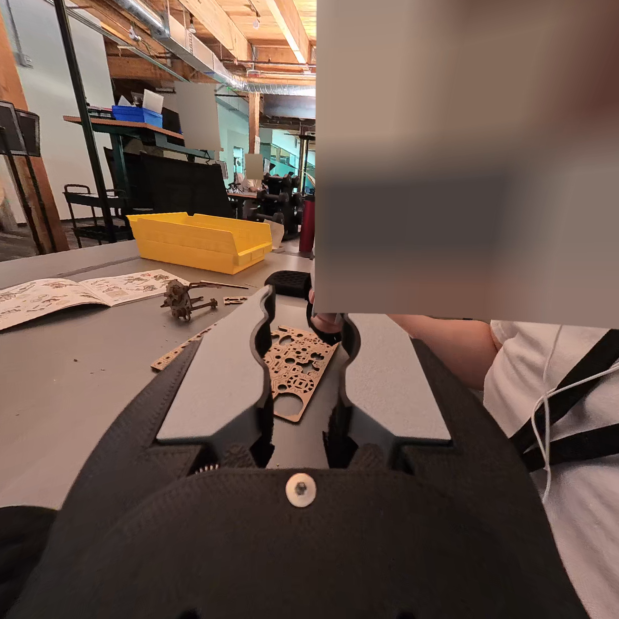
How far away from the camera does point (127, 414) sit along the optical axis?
0.07 metres

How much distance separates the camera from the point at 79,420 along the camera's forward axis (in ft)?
0.73

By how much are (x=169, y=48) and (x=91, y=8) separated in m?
1.14

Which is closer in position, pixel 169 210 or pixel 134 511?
pixel 134 511

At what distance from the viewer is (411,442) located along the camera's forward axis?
62mm

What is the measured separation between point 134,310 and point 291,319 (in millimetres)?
250

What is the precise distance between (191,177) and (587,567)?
153.6cm

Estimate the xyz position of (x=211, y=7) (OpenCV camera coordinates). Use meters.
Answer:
(-1.553, -4.776, 4.108)

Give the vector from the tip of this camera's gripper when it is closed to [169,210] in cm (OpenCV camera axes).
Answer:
(-61.9, -42.4, 99.3)

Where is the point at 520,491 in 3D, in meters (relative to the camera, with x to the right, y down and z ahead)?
(0.043, 0.037, 0.053)

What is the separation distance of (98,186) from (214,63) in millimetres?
4629

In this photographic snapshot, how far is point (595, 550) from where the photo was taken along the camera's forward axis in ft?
0.46

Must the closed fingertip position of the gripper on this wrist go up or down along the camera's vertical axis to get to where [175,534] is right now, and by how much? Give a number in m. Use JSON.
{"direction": "down", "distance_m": 0.053}

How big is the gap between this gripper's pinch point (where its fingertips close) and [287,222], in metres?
1.27

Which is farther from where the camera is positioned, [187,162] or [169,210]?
[187,162]

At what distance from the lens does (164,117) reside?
230.4 centimetres

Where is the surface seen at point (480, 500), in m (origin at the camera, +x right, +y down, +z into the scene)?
(0.034, 0.038, 0.052)

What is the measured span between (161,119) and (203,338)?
286.3 cm

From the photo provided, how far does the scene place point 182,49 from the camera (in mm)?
3951

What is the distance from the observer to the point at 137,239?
2.110 ft

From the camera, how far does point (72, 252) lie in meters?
0.65

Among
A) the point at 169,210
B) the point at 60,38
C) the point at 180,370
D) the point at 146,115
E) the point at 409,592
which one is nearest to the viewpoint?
the point at 409,592

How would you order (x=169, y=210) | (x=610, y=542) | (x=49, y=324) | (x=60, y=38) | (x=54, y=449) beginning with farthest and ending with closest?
(x=60, y=38) → (x=169, y=210) → (x=49, y=324) → (x=54, y=449) → (x=610, y=542)

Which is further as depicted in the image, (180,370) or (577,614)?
(180,370)

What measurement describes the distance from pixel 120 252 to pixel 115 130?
216.1 centimetres

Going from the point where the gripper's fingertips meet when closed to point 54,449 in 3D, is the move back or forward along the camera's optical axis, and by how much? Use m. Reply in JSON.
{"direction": "forward", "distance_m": 0.046}

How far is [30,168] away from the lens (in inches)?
81.81
